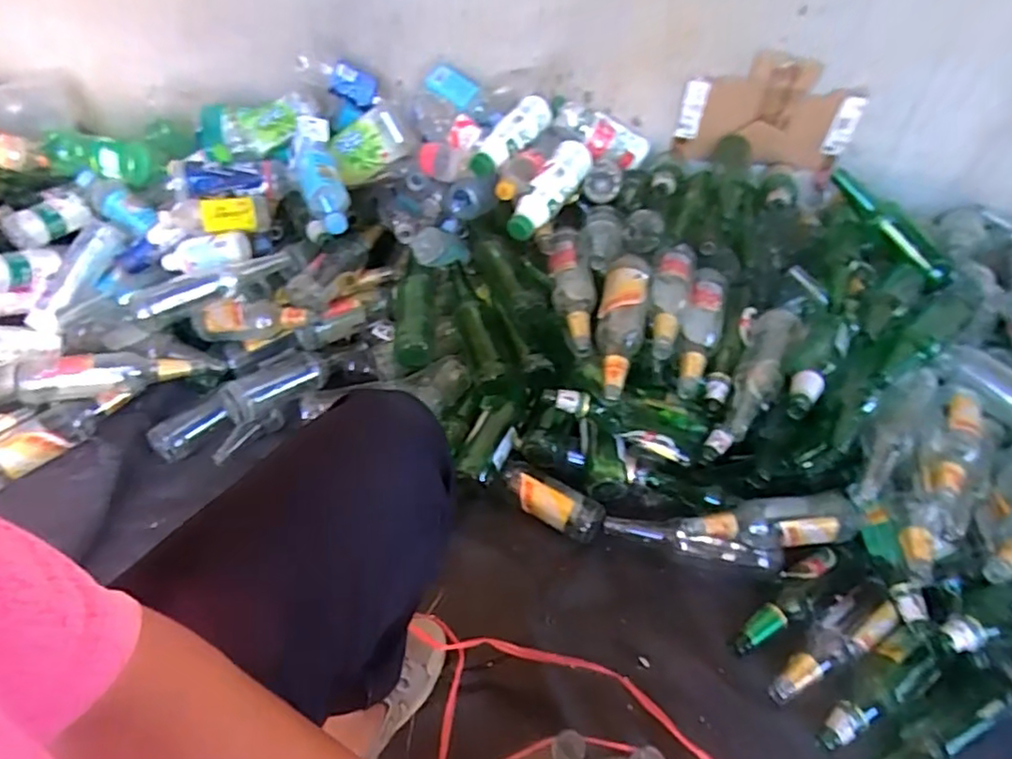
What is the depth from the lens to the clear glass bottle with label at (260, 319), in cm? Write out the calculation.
Edge pixels: (191, 317), (314, 317)
Actual size across the line of sight: about 21.0 cm
Apparent size = 314 - 191 = 123 px
Focal length: about 620 px
Depth = focal length * actual size / apparent size = 620 * 21.0 / 123 = 105.9 cm
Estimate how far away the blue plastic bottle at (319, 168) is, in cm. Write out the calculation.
Edge pixels: (300, 115), (335, 235)
Actual size across the line of sight: about 21.6 cm
Apparent size = sqrt((335 - 300)^2 + (235 - 115)^2) = 125 px
Depth = focal length * actual size / apparent size = 620 * 21.6 / 125 = 107.1 cm
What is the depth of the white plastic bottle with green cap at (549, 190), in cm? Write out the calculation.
Edge pixels: (585, 145), (513, 238)
Actual size across the line of sight: about 19.2 cm
Apparent size = sqrt((585 - 513)^2 + (238 - 145)^2) = 118 px
Depth = focal length * actual size / apparent size = 620 * 19.2 / 118 = 100.9 cm
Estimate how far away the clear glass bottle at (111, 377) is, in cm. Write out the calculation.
Edge pixels: (0, 388), (220, 364)
Actual size across the line of sight: about 36.3 cm
Apparent size = sqrt((220 - 0)^2 + (388 - 364)^2) = 221 px
Depth = focal length * actual size / apparent size = 620 * 36.3 / 221 = 101.8 cm
